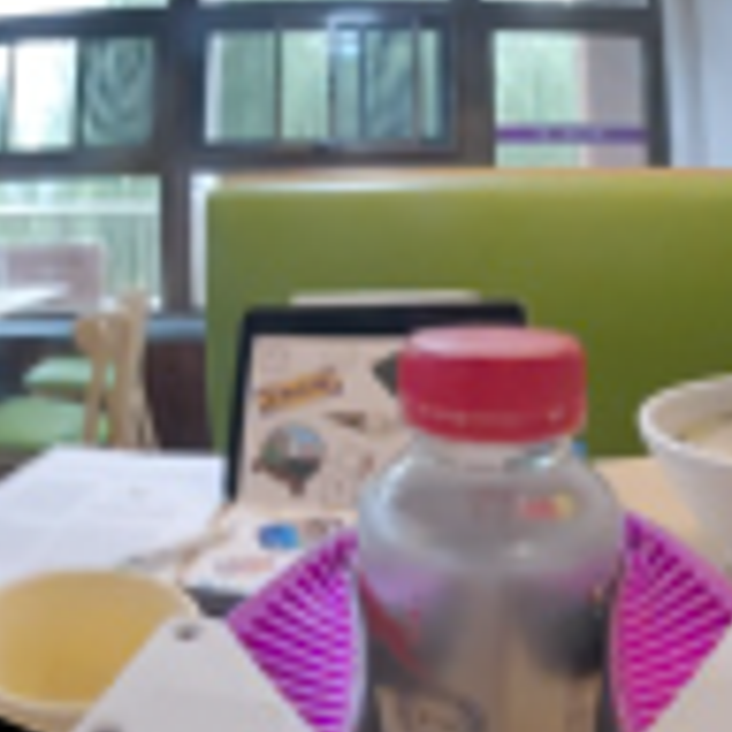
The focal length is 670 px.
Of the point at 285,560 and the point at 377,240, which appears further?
the point at 377,240

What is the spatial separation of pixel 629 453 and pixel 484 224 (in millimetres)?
466

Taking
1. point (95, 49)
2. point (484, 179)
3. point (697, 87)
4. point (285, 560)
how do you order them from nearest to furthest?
1. point (285, 560)
2. point (484, 179)
3. point (697, 87)
4. point (95, 49)

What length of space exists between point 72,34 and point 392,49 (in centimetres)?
156.9

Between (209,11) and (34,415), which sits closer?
(34,415)

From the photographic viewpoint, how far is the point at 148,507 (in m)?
0.506

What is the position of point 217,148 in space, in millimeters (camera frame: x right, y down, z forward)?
(-708, -962, 2895)

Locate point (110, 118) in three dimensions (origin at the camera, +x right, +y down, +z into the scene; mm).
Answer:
(-1239, -1088, 2805)

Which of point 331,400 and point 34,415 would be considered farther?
point 34,415

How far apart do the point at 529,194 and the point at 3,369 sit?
2.721m

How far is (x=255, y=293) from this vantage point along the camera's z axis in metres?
1.141

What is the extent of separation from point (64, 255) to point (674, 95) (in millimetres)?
2988

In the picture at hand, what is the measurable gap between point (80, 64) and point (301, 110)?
1124mm

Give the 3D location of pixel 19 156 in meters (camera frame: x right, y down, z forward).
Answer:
(-1.708, -0.902, 2.762)

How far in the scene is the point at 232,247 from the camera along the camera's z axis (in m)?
1.138

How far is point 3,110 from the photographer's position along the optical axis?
2690 mm

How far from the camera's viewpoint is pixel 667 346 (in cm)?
104.9

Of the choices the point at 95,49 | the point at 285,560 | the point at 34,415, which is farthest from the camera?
the point at 95,49

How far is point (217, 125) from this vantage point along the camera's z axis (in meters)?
2.884

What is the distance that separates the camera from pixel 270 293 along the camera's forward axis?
113.7 centimetres

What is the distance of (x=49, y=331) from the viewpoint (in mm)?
2852

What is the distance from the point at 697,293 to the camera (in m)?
1.029

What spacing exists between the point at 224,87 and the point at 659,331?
2.462 metres
